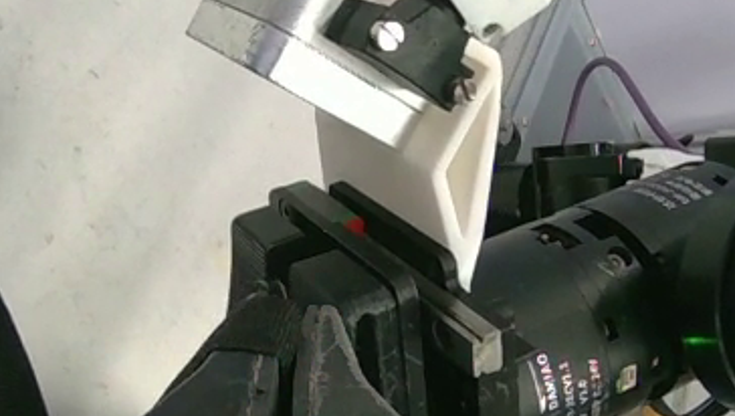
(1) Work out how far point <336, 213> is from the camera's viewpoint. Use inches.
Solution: 8.1 inches
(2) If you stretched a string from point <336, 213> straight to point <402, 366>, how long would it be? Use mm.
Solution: 41 millimetres
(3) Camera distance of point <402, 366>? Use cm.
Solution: 18.6 centimetres
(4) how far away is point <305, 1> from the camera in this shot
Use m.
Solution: 0.161 metres
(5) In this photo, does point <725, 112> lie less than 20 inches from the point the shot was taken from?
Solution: no
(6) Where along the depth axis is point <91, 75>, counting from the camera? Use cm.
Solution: 41.3 centimetres
